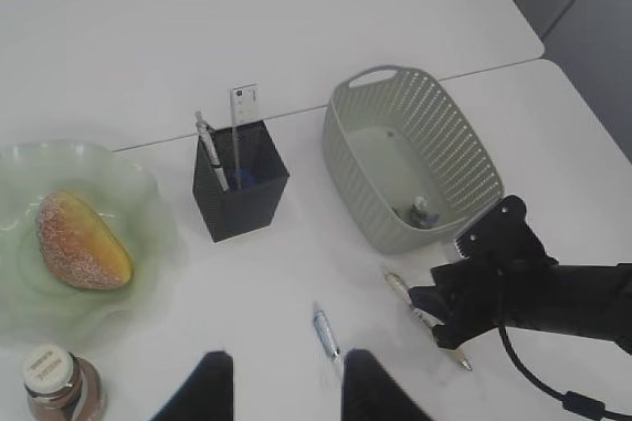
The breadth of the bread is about 6.8 centimetres.
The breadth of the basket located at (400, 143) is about 17.7 centimetres.
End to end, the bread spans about 11.0 centimetres.
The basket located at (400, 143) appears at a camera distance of 74.3 centimetres.
